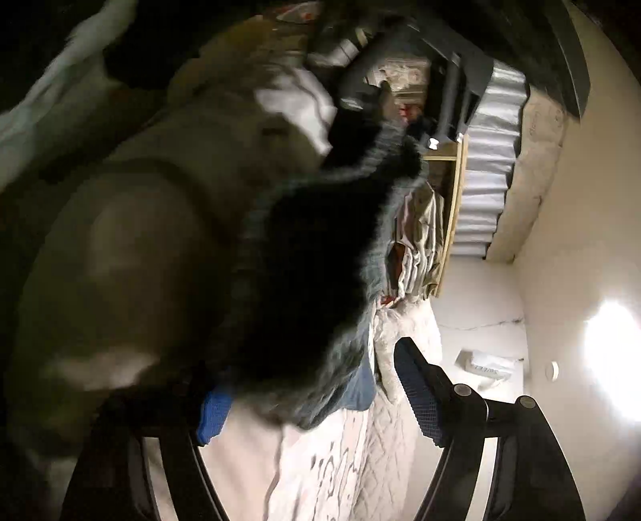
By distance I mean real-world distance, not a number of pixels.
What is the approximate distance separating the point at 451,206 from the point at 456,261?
0.907 metres

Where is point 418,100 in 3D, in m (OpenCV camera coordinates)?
(0.318, -0.578, 0.621)

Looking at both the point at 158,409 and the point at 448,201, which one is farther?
the point at 448,201

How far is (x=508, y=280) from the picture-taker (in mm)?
1433

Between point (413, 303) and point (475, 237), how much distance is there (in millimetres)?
901

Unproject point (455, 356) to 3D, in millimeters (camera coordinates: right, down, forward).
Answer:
(820, 487, 1310)

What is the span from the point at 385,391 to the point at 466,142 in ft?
3.092

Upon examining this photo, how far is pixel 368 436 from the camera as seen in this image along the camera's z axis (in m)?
0.723

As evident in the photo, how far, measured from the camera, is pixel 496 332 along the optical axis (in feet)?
4.247

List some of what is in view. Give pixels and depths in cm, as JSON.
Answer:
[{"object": "wooden shelf", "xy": [453, 225], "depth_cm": 96.7}]

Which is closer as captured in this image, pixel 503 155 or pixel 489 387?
pixel 503 155

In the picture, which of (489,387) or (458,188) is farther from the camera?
(489,387)

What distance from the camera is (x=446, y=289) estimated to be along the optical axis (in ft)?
5.106

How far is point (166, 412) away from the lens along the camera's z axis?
0.201 ft

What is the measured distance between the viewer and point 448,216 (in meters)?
0.936

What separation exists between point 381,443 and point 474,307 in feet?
3.671

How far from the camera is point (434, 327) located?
0.947 metres

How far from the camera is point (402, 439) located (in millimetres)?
817
